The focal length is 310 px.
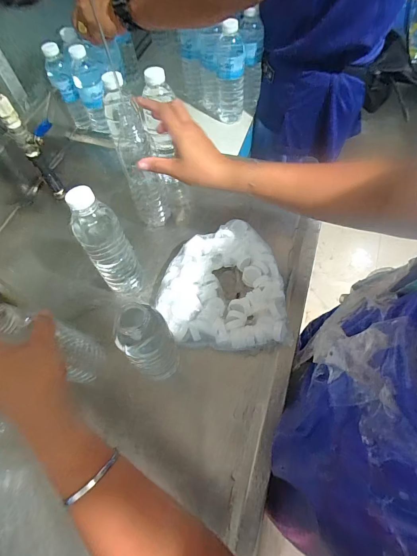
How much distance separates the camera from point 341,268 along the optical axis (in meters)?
1.550

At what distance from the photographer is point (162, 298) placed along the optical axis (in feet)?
1.639

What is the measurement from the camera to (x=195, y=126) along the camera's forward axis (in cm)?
41.4

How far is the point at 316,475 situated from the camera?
239mm

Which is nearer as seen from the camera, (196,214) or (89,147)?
(196,214)

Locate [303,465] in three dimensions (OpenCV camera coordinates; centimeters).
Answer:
(8.1, 16.0, 26.2)

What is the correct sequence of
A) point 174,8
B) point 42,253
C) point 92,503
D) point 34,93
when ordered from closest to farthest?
point 92,503
point 174,8
point 42,253
point 34,93

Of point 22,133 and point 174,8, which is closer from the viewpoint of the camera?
point 174,8

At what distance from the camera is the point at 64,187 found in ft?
2.131

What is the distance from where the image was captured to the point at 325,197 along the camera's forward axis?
38.9 centimetres

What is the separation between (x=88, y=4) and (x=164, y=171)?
405 mm

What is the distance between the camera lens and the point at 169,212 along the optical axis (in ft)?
1.929

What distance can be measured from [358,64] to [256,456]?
2.449ft

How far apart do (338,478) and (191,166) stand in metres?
0.361

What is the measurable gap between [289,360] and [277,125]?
55.4cm

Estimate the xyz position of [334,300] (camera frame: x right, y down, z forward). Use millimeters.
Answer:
(594, 106, 1452)

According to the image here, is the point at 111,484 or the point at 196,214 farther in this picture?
the point at 196,214

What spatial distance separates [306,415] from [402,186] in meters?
0.265

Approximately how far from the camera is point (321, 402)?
259 millimetres

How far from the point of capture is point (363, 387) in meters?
0.210

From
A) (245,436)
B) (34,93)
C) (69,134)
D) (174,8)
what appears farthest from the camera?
(69,134)

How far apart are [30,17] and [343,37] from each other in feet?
2.053

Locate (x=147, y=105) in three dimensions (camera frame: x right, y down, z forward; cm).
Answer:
(-8.1, -22.7, 40.6)
